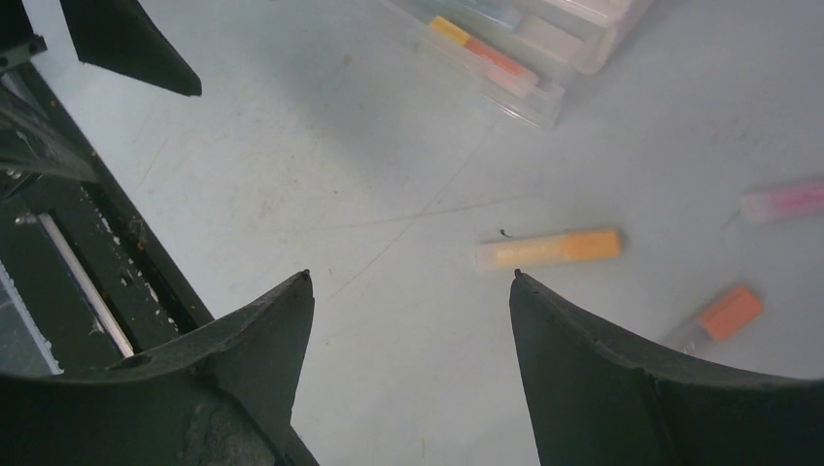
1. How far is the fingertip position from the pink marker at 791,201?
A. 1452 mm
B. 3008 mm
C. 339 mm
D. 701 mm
C.
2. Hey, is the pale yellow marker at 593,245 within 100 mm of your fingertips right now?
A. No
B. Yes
A.
